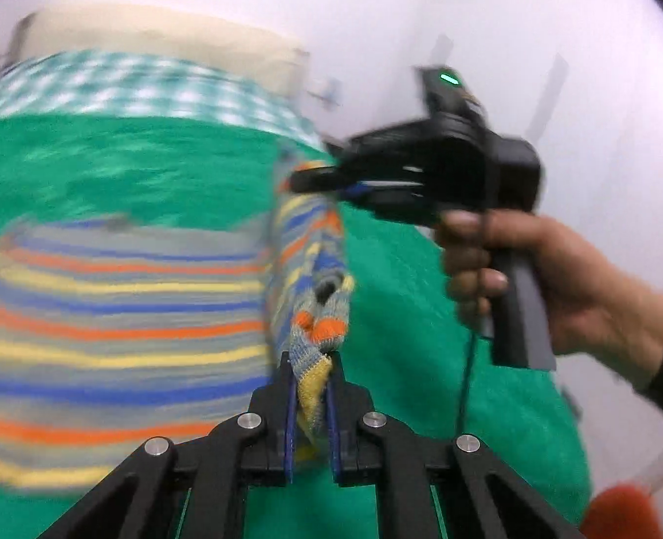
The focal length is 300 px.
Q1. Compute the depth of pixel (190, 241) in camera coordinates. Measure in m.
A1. About 0.30m.

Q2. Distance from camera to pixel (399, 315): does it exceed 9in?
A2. Yes.

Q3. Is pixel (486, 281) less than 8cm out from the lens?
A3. No.

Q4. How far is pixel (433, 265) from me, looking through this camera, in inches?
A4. About 23in.

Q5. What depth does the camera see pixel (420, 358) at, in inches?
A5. About 13in.

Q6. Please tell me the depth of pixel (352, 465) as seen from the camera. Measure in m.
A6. About 0.07m.

